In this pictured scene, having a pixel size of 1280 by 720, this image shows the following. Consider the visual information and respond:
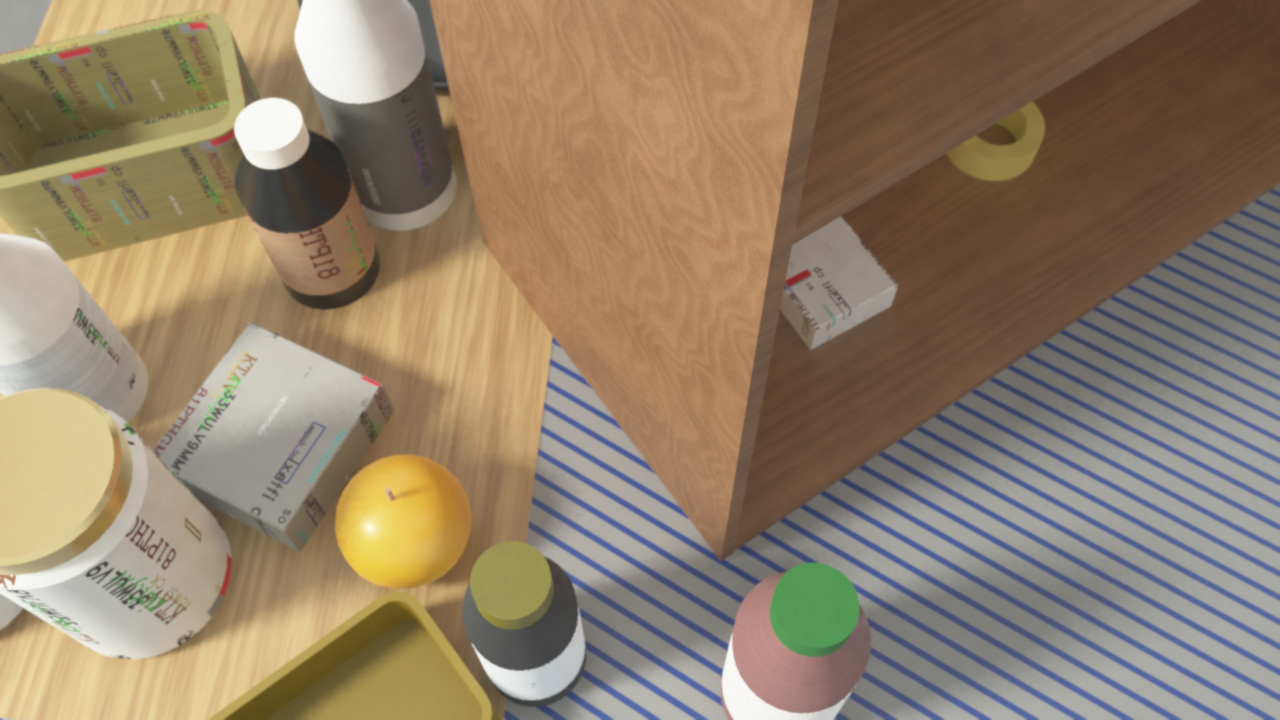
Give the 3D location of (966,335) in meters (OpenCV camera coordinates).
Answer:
(0.167, -0.013, 0.605)

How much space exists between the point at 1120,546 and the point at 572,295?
285 millimetres

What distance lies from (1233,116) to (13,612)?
68.5 centimetres

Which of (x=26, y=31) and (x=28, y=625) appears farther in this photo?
(x=26, y=31)

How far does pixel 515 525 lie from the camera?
0.57 m

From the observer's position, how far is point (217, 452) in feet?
1.81

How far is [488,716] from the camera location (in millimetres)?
491

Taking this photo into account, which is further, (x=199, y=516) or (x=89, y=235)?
(x=89, y=235)

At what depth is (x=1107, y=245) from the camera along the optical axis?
630 millimetres

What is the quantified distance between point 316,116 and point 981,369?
0.40 m

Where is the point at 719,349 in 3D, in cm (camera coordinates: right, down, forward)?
(2.7, -0.4, 40.3)

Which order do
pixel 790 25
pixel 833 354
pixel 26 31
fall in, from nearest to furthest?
pixel 790 25 → pixel 833 354 → pixel 26 31

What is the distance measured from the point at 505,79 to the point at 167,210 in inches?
10.58

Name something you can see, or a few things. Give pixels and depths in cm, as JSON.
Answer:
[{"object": "bin", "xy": [117, 111], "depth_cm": 67.0}, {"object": "bottle", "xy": [525, 624], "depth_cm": 43.9}]

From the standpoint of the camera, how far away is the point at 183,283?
63.2 cm

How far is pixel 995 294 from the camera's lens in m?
0.62

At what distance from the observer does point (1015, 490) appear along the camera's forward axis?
573mm

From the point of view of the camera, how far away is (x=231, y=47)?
623 mm
